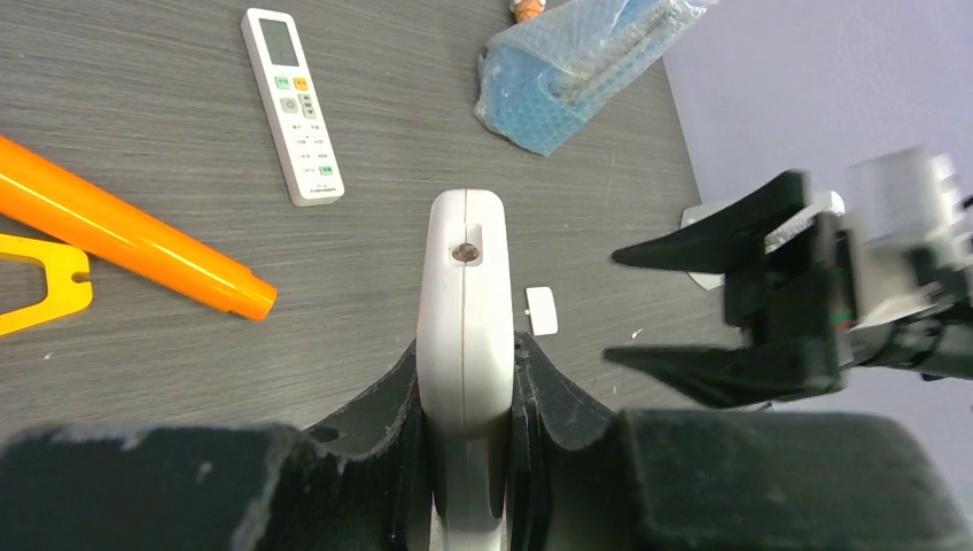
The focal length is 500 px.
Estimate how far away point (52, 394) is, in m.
0.257
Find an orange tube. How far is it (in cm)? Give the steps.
Pixel: (48, 200)
Edge pixels: (114, 263), (141, 212)
Apparent size = √((141 - 114)² + (263 - 212)²) = 58 px
Real size ≈ 3.1 cm
Depth = focal length · real size / apparent size = 500 · 3.1 / 58 = 26.7 cm
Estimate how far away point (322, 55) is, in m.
0.414
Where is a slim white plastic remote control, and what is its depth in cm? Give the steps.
Pixel: (312, 175)
Edge pixels: (266, 112), (317, 97)
Apparent size = √((317 - 266)² + (112 - 97)²) = 53 px
Real size ≈ 3.9 cm
Depth = focal length · real size / apparent size = 500 · 3.9 / 53 = 36.8 cm
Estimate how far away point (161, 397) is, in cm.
28.7
